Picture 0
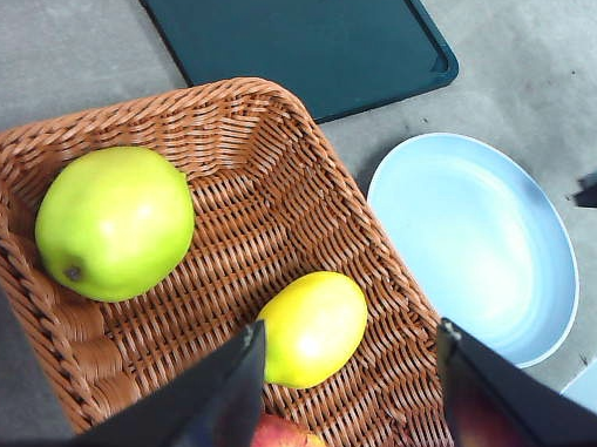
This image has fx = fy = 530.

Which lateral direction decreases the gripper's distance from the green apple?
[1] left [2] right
1
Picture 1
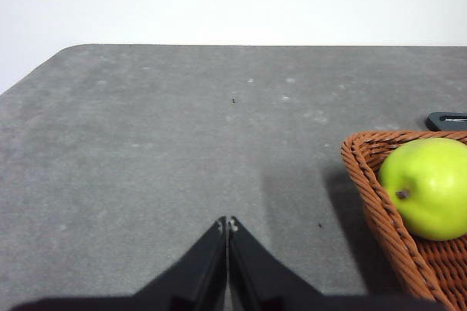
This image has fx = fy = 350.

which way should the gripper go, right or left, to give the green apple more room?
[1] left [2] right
1
